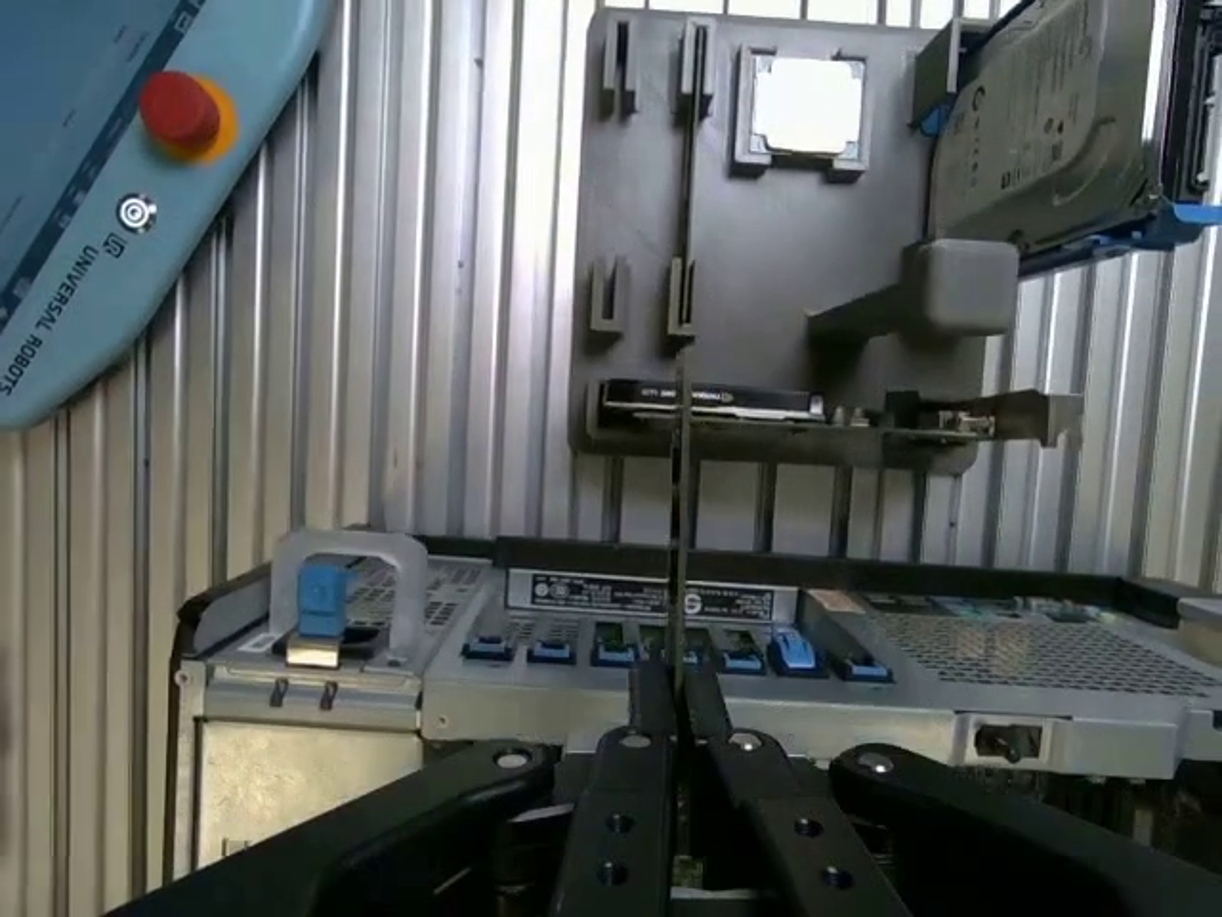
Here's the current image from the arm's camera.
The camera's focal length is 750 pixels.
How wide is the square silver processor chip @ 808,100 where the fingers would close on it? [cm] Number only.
5.1
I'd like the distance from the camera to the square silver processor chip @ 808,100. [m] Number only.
0.351
